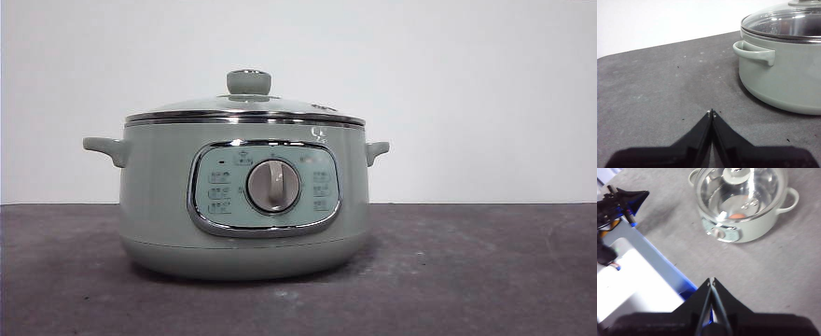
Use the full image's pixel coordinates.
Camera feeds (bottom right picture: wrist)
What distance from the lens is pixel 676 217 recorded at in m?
0.584

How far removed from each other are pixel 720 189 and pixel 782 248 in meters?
0.277

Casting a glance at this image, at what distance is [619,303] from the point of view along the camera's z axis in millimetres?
490

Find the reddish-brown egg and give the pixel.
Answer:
[737, 215]

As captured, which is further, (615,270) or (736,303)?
(615,270)

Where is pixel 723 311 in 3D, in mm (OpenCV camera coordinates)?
(6, 31, 82)

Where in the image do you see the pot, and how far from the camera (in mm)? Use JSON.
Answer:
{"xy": [754, 232], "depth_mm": 427}

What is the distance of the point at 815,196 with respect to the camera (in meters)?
0.514

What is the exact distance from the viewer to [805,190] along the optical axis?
529mm

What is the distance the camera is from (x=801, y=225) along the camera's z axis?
1.597 ft

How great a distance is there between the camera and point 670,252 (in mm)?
532

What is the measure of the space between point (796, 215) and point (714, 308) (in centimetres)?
49.9

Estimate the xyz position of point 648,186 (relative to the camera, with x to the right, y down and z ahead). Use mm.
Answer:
(-267, -274, 668)

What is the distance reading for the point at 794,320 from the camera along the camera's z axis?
56mm

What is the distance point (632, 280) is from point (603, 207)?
0.233 m

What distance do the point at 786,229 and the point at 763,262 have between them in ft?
0.431

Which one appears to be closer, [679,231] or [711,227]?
[711,227]

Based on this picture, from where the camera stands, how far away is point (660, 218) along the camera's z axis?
594mm

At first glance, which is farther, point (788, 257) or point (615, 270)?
point (615, 270)

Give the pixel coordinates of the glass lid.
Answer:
[712, 189]
